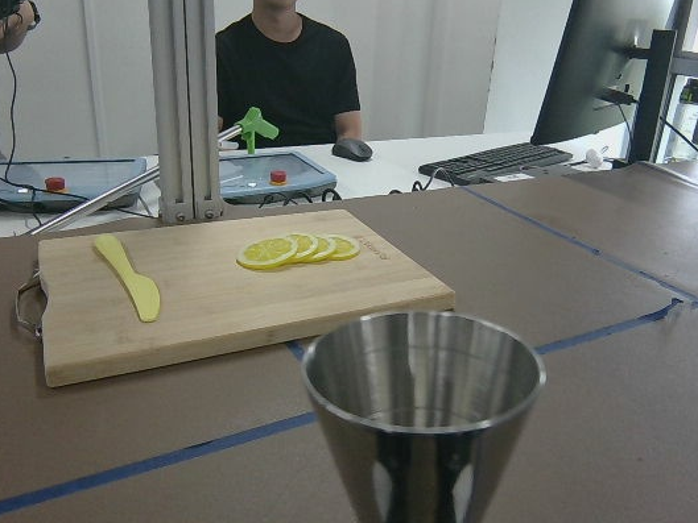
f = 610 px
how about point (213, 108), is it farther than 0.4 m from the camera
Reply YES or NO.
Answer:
YES.
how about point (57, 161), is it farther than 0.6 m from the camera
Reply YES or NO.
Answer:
YES.
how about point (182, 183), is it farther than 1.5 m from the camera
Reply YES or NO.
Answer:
NO.
